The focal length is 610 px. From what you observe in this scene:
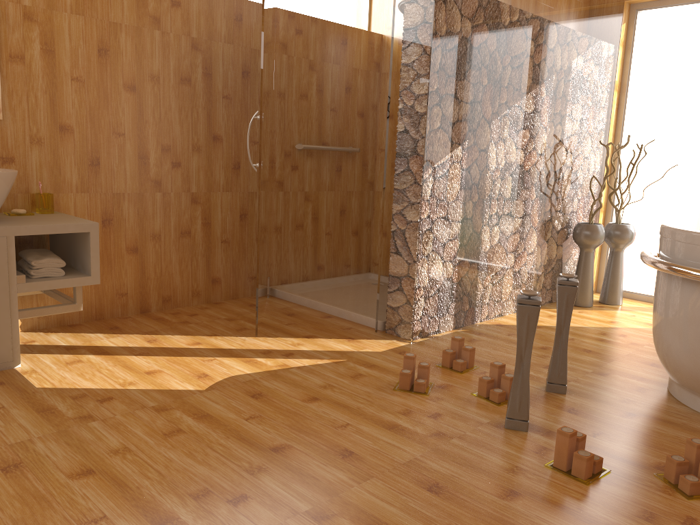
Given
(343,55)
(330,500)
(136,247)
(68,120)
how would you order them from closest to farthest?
(330,500)
(68,120)
(136,247)
(343,55)

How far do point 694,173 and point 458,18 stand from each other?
2.14m

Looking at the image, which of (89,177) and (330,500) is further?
(89,177)

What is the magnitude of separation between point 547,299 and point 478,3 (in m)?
1.91

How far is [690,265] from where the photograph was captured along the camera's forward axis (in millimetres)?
2156

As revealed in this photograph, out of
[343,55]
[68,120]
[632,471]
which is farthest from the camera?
[343,55]

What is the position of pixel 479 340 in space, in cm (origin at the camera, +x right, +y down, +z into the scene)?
(66, 40, 311)

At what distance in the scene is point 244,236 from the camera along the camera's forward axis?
12.1ft

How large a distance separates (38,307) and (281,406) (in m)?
1.13

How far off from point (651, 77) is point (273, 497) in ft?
12.6

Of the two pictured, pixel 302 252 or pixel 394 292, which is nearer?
pixel 394 292

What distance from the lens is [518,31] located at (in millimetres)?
3216

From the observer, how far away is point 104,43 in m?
2.95

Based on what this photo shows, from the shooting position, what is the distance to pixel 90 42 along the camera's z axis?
2.91 m

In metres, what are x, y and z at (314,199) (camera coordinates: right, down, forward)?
(-0.24, -0.42, 4.05)

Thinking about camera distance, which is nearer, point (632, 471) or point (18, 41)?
point (632, 471)

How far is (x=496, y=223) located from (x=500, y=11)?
1.09 m

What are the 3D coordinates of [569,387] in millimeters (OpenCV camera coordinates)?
(902, 516, 2495)

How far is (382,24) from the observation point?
4253 millimetres

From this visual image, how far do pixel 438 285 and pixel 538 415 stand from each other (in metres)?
1.00

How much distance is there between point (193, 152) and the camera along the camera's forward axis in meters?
3.38

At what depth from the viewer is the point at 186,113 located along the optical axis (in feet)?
10.9

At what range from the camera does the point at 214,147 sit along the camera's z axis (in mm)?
3466
